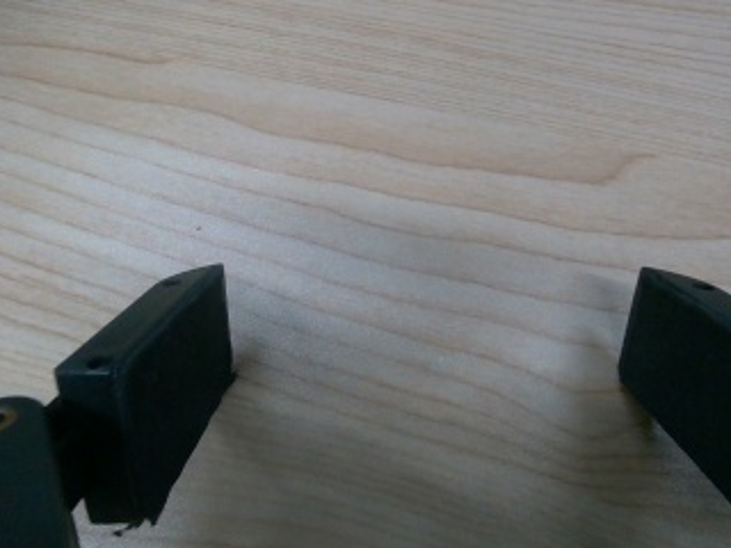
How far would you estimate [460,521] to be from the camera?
88mm

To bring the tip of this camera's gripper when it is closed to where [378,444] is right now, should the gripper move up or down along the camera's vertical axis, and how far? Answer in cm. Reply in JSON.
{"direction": "down", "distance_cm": 2.6}

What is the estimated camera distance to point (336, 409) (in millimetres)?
98

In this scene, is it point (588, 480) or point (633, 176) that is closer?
point (588, 480)

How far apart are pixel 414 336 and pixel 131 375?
5.8 cm

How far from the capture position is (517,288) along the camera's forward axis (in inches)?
4.28

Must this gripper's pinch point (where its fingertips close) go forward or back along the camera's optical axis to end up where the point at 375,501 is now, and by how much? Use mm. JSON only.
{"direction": "back", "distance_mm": 22}

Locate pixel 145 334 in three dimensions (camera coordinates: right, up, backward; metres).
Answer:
(-0.029, -0.008, -0.066)

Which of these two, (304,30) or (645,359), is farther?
(304,30)

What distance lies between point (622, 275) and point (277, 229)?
7.9 centimetres

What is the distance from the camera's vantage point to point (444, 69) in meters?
0.141

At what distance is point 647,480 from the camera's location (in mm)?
90

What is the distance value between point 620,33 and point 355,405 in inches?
5.32

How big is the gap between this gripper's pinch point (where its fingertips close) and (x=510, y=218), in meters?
0.031

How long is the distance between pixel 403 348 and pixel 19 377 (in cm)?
7.9

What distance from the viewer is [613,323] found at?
104mm

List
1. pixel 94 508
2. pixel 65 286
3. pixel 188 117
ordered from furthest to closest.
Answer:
pixel 188 117 → pixel 65 286 → pixel 94 508

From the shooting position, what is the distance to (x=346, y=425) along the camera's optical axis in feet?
0.316

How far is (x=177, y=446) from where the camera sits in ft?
0.237

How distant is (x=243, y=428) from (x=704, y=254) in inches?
4.25

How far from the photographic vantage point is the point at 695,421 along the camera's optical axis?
0.071 m

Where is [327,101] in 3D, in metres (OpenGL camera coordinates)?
(-0.010, 0.047, -0.136)

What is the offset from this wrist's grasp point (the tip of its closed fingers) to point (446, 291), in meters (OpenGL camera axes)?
(0.007, 0.003, 0.003)

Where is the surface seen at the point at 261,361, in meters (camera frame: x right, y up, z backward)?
(-0.021, -0.018, -0.103)

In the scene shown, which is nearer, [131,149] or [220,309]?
[220,309]

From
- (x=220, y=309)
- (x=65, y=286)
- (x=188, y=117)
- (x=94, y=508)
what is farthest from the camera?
(x=188, y=117)

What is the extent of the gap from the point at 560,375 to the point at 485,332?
0.056 feet
